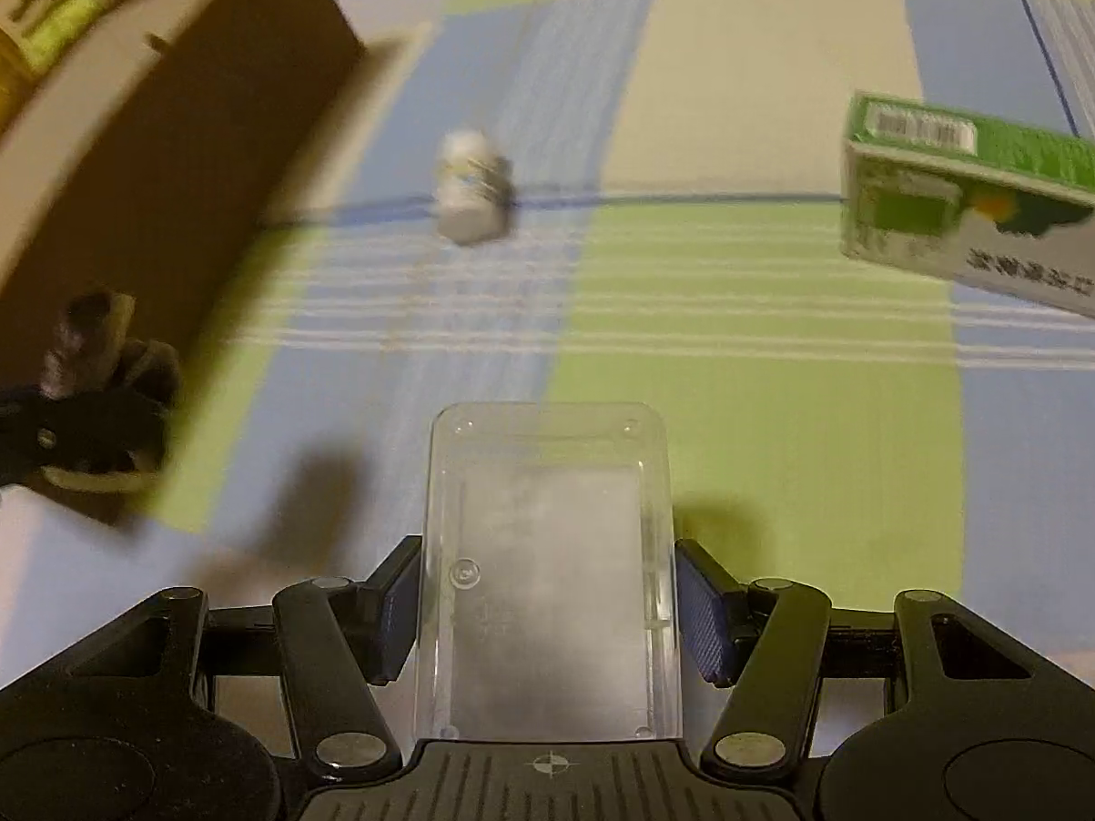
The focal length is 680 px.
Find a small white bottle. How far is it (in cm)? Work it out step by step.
Location: (472, 177)
Opposite edges: (436, 185), (511, 190)
Apparent span = √((511 − 436)² + (190 − 185)²) = 75 px
Real span ≈ 3.4 cm
Distance = focal length × real span / apparent span = 680 × 3.4 / 75 = 30.8 cm
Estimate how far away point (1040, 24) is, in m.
0.254
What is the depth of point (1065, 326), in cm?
19.3
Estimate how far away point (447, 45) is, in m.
0.382
